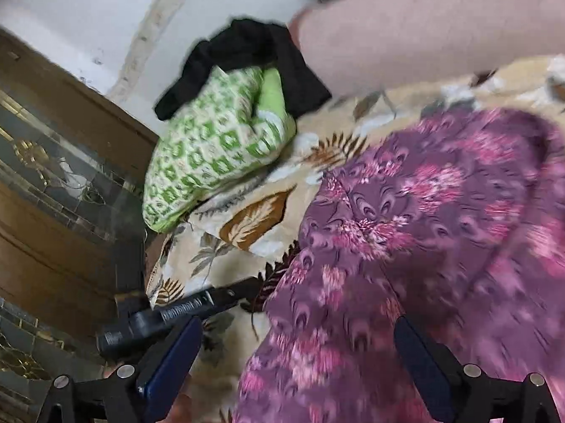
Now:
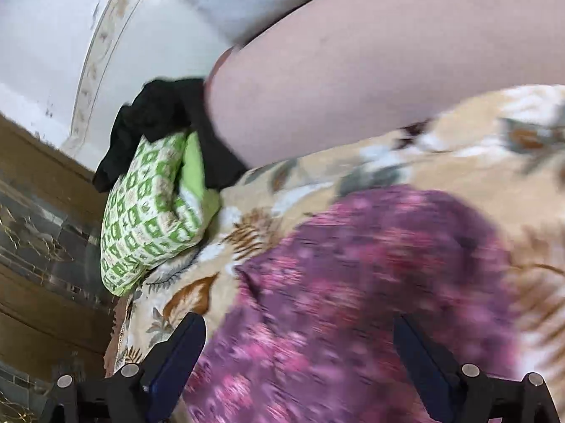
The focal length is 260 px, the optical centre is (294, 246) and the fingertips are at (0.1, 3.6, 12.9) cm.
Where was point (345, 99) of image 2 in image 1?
[430, 45]
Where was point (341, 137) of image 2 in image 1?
[424, 75]
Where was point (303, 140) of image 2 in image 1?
[389, 76]
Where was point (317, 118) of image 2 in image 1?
[404, 60]
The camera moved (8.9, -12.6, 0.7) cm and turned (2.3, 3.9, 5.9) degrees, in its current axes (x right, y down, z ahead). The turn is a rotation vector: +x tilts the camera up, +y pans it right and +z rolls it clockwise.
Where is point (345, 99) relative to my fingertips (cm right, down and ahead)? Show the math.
In image 1: (430, 45)
Lens distortion: too large to triangulate
Depth by eye ≈ 26.6 cm
Right of the camera ≈ 6.1 cm
Down from the camera ≈ -17.4 cm
Offset = (right, down, depth) - fingertips = (6.1, -17.4, 26.6) - (0.1, 3.6, 12.9) = (6.0, -21.0, 13.7) cm
Between the fingers? no
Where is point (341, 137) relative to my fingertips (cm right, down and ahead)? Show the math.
In image 1: (424, 75)
Lens distortion: too large to triangulate
Depth by eye ≈ 30.4 cm
Right of the camera ≈ 5.9 cm
Down from the camera ≈ -13.8 cm
Offset = (right, down, depth) - fingertips = (5.9, -13.8, 30.4) - (0.1, 3.6, 12.9) = (5.8, -17.4, 17.5) cm
Between the fingers? no
